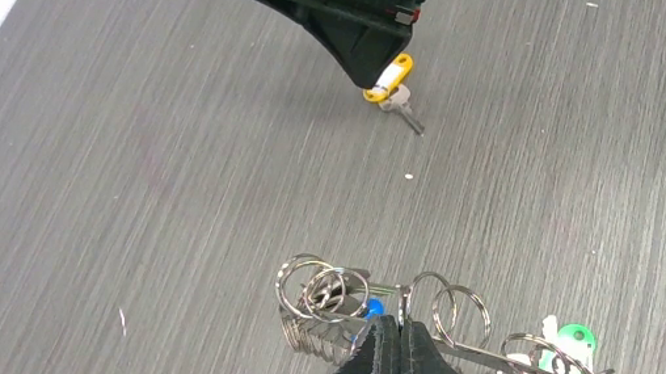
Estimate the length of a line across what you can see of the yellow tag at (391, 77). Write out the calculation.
True size ≈ 4.6 cm
Edge pixels: (369, 101), (410, 58)
Apparent size = sqrt((410 - 369)^2 + (101 - 58)^2) = 59 px
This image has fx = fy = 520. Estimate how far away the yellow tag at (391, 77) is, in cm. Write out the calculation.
Distance from the camera = focal length * true size / apparent size = 520 * 4.6 / 59 = 40.5 cm
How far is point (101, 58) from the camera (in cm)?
48.9
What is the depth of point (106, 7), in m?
0.513
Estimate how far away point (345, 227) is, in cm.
36.2
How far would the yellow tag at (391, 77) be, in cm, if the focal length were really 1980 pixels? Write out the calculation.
Distance from the camera = focal length * true size / apparent size = 1980 * 4.6 / 59 = 154.4 cm
